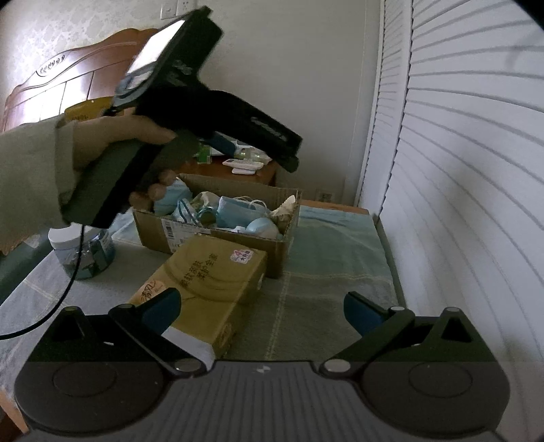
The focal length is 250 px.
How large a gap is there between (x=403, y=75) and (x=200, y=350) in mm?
527

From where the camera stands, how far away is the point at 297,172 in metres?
1.027

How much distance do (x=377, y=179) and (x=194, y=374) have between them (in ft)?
2.434

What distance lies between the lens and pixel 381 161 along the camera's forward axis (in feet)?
2.138

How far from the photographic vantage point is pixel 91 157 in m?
0.131

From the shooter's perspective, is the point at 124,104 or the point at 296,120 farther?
the point at 296,120

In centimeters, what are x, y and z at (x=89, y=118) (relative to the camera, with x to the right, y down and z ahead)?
(-62.0, -40.7, 67.9)

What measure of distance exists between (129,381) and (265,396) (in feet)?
0.103

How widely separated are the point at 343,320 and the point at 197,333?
6.32 inches

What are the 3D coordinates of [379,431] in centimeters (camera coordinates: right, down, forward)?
(2.1, 3.6, 3.2)

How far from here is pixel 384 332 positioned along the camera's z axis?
0.070m

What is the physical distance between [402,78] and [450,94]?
0.200 meters

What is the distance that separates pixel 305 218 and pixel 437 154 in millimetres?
255

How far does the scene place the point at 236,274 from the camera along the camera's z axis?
0.801ft

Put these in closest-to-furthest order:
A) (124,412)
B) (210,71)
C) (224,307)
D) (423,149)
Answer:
(124,412) → (224,307) → (423,149) → (210,71)

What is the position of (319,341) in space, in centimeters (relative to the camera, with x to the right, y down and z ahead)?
(5.8, 11.2, 24.1)

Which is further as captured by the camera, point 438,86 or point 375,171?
point 375,171

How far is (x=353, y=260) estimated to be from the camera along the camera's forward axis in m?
0.351

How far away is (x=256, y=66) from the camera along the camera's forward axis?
0.828 meters

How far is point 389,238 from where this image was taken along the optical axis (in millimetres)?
420

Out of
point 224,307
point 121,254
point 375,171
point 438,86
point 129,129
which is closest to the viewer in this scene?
point 129,129

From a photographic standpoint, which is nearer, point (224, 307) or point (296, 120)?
point (224, 307)

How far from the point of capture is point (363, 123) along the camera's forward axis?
84.3 cm
